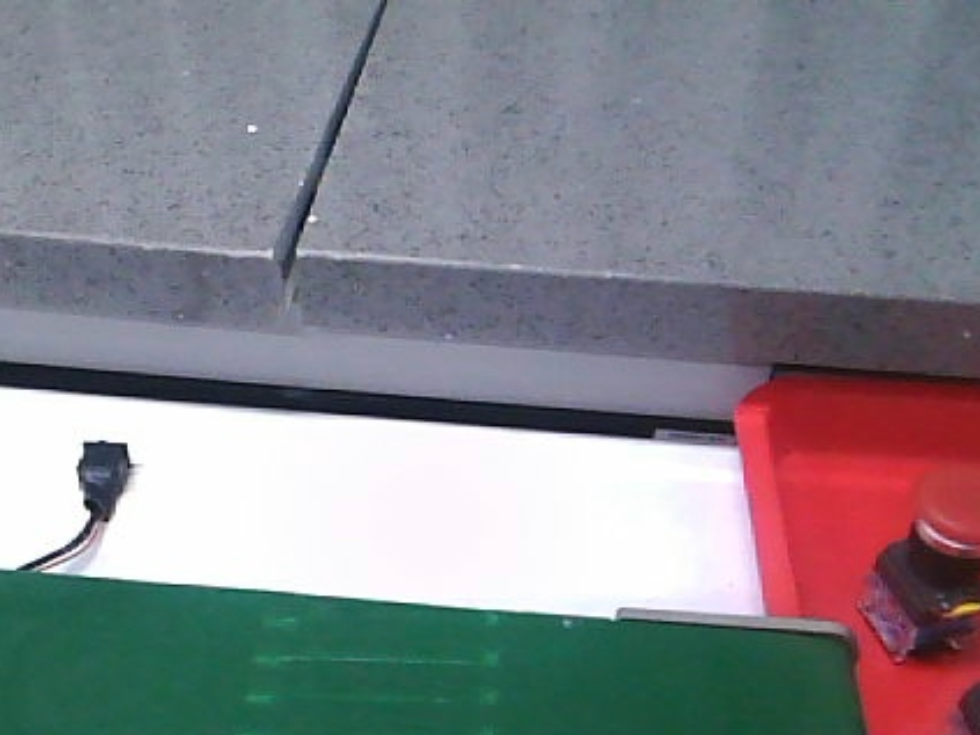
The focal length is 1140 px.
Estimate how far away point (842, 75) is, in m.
0.610
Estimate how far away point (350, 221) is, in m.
0.509
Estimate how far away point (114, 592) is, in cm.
39.1
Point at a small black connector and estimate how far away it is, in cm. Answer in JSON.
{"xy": [105, 469], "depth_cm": 51.4}
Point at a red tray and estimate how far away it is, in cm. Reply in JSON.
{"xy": [835, 450], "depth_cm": 53.3}
